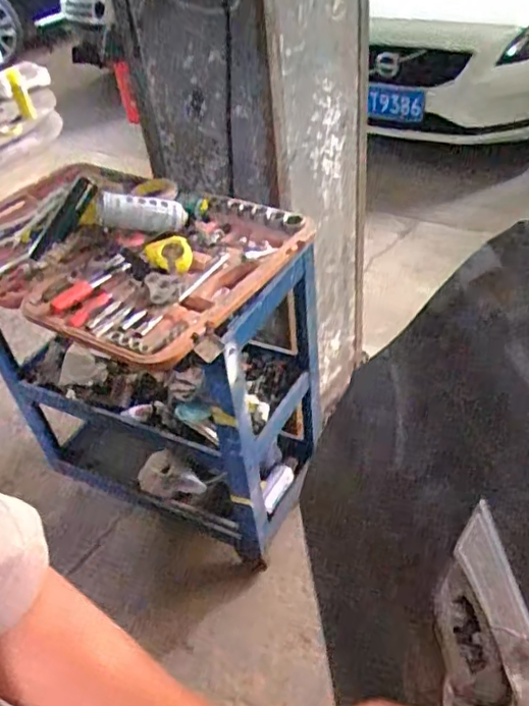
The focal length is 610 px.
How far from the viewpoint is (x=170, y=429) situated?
1341 millimetres

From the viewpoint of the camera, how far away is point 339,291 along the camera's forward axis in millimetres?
1768

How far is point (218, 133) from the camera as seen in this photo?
131.7 centimetres

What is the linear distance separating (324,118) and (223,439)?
0.800 metres

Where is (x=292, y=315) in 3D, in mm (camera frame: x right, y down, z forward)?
(61, -82, 1371)

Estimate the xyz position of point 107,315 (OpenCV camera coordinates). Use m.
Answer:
(-0.275, -0.064, 1.072)

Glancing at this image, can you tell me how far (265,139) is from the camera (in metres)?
1.264

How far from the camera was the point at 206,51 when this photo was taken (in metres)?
1.232

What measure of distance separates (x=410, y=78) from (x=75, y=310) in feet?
6.473

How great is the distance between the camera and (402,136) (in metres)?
2.744

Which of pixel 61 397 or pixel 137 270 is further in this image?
pixel 61 397

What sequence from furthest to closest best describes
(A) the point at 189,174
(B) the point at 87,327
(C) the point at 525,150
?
(C) the point at 525,150 > (A) the point at 189,174 > (B) the point at 87,327

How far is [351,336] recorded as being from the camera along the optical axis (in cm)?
190.9

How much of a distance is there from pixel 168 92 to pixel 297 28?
0.306 meters

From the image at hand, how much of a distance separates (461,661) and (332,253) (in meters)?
1.414

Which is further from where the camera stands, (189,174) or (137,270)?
(189,174)

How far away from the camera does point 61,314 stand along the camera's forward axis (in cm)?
105.3

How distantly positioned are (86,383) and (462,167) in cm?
195.2

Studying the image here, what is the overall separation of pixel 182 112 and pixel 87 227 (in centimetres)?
34.7

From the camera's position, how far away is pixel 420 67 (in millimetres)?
2384

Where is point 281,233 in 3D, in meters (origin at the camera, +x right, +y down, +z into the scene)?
(0.033, -0.228, 1.196)

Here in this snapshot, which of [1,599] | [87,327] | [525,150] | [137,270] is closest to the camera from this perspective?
[1,599]

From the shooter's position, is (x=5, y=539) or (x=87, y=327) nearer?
(x=5, y=539)
